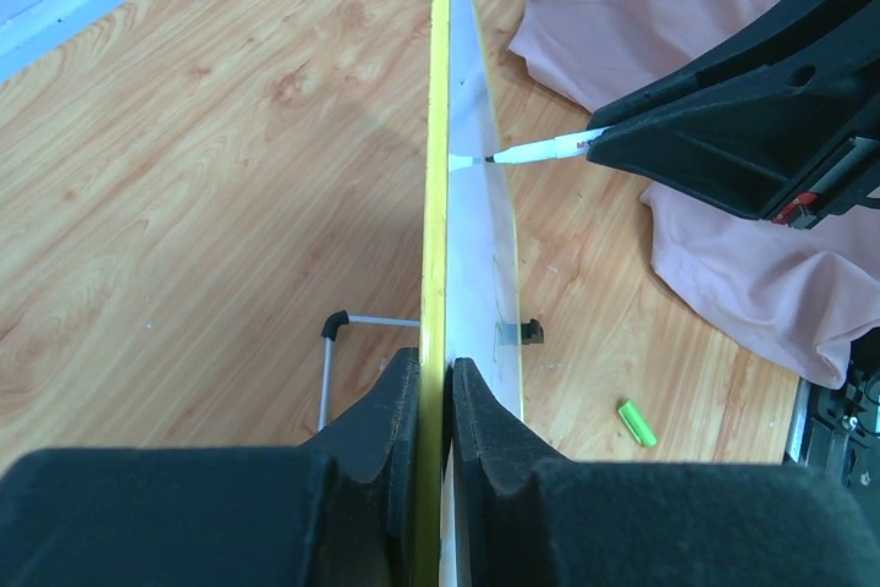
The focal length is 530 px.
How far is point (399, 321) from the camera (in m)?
0.41
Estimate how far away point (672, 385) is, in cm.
46.7
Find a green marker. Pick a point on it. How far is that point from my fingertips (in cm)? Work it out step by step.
Where the fingertips would meet: pixel (435, 364), depth ≈ 14.9 cm
Green marker: pixel (628, 412), depth ≈ 43.4 cm
Forward = object depth − fingertip depth = 43.4 − 14.9 = 28.5 cm
Right of the fingertips ≈ 15.8 cm
Down from the fingertips ≈ 7.5 cm
Total distance = √(forward² + right² + down²) = √(28.5² + 15.8² + 7.5²) = 33.4 cm
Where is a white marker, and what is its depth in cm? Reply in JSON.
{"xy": [567, 146], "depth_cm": 23.4}
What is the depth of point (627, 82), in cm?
56.6
